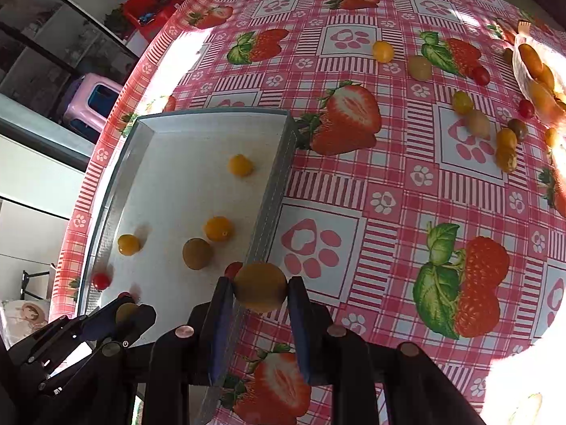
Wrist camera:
> Would the orange fruit @ column 219, row 228 turn out too wide for fingers spreading to 1.2cm?
yes
> What is the depth of the orange fruit @ column 219, row 228 relative to the brownish-yellow round fruit @ column 259, row 285, as seen from the camera: closer or farther?
farther
